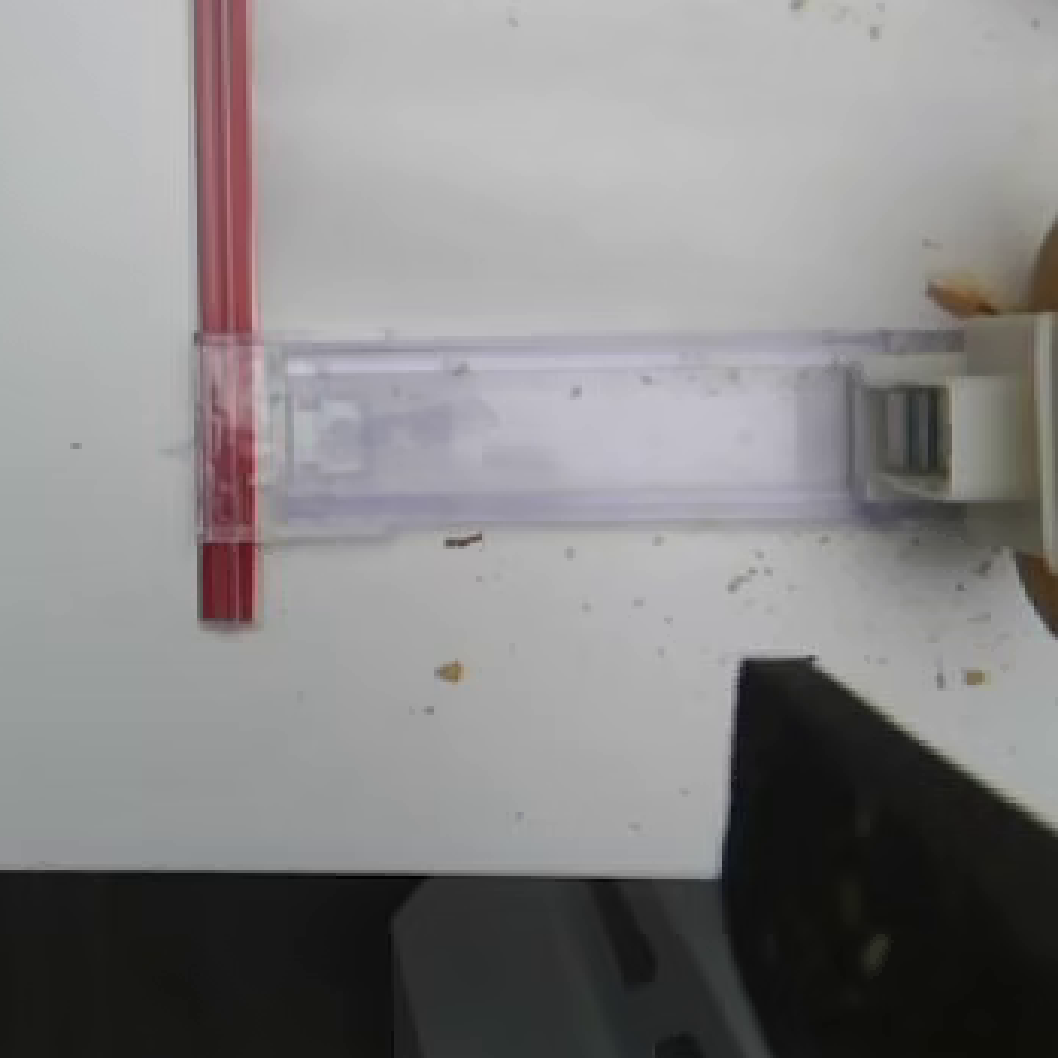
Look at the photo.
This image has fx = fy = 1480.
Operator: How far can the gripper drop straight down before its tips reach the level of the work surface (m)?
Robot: 0.159 metres
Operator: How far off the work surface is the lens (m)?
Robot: 0.278 metres
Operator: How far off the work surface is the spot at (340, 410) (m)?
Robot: 0.000 metres
